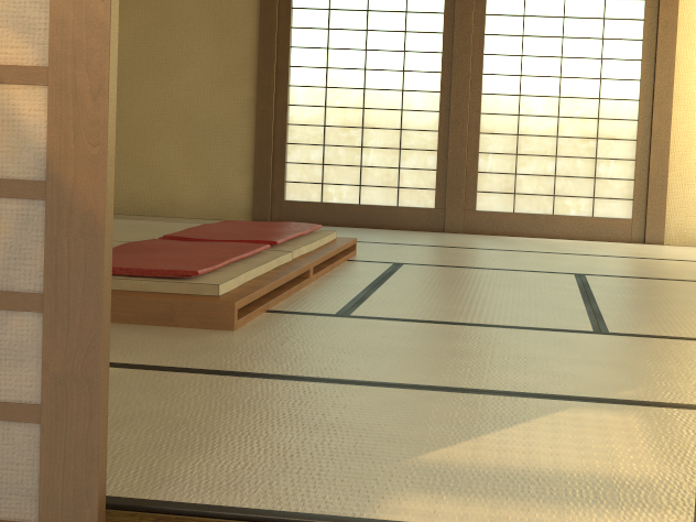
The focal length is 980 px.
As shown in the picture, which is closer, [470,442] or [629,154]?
[470,442]

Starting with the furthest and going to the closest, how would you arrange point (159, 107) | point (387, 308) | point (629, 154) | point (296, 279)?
point (159, 107) → point (629, 154) → point (296, 279) → point (387, 308)

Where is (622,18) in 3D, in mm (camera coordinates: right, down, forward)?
(2053, -1816, 7086)

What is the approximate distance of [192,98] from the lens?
25.4ft

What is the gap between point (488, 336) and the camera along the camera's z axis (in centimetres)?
351

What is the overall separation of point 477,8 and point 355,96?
1154 millimetres

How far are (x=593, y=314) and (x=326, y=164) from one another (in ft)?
12.8

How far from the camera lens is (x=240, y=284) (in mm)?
3842

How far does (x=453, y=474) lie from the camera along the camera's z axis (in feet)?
6.77

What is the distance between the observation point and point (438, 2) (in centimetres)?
733

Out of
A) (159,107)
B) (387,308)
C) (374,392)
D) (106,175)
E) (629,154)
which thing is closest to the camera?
(106,175)

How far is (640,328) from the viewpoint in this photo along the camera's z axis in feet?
12.3

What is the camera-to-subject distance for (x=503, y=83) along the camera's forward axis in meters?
7.31

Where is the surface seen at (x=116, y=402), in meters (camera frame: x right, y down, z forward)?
(-0.58, 0.35, 2.54)

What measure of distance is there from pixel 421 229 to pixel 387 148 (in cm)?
68

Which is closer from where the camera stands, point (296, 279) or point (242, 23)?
point (296, 279)

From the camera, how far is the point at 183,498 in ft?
6.24

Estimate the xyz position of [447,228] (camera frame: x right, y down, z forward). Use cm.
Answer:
(76, -25, 745)

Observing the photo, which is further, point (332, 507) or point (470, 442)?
point (470, 442)

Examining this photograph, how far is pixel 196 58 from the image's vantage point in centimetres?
771

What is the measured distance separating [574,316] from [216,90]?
4.50 m

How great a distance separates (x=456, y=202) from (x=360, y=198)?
76cm

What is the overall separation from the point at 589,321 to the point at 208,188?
178 inches
